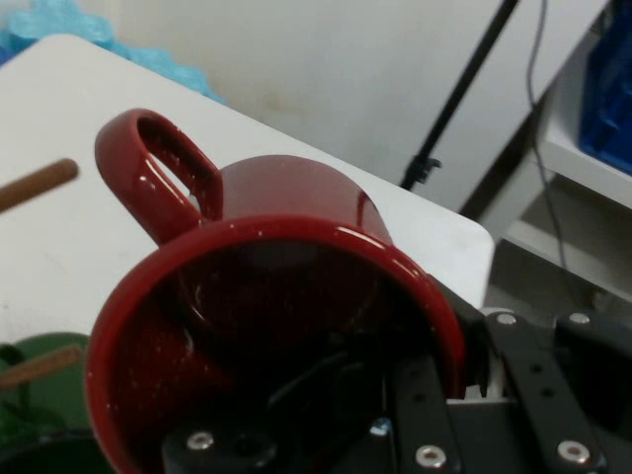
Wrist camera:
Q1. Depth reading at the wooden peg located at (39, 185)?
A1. about 0.222 meters

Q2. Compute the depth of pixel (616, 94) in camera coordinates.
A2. about 1.005 meters

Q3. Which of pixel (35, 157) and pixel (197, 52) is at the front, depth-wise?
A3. pixel (35, 157)

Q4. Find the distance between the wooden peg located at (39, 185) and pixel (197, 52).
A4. about 0.998 meters

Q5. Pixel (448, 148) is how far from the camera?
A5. about 1.133 meters

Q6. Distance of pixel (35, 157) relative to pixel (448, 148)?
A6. about 0.757 meters

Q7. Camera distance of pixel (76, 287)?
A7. about 0.519 meters

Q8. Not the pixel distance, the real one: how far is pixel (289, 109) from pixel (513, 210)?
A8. about 0.478 meters

